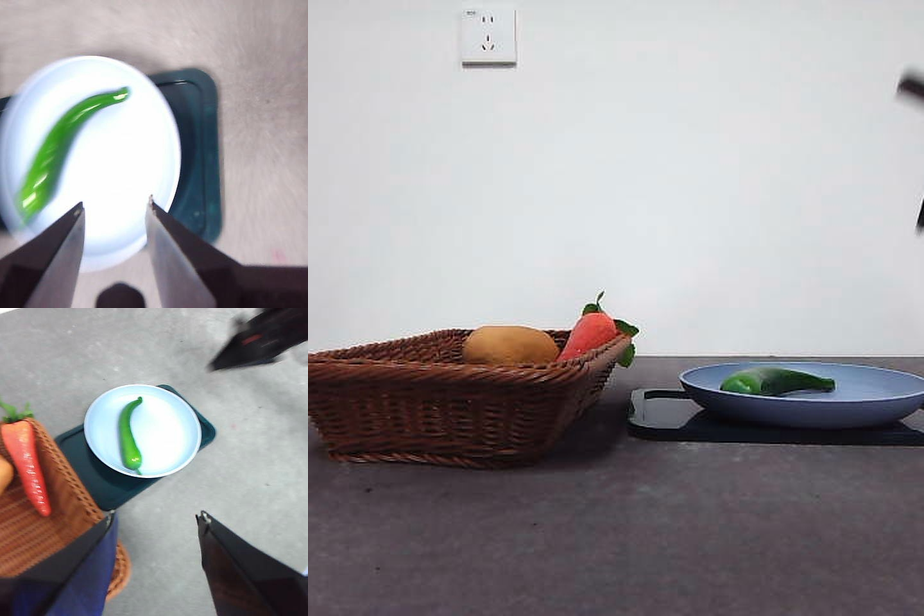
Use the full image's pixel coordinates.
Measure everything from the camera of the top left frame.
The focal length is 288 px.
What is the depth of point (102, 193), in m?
0.286
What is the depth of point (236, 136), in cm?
24.5
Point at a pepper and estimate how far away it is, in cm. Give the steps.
Position in the image: (63, 144)
Endpoints: (18, 208), (105, 92)
Span in the image = sqrt((105 - 18)**2 + (208 - 92)**2) = 145 px
Actual span ~ 14.7 cm
Distance = focal length * actual span / span in the image = 288 * 14.7 / 145 = 29.2 cm
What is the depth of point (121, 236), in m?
0.270
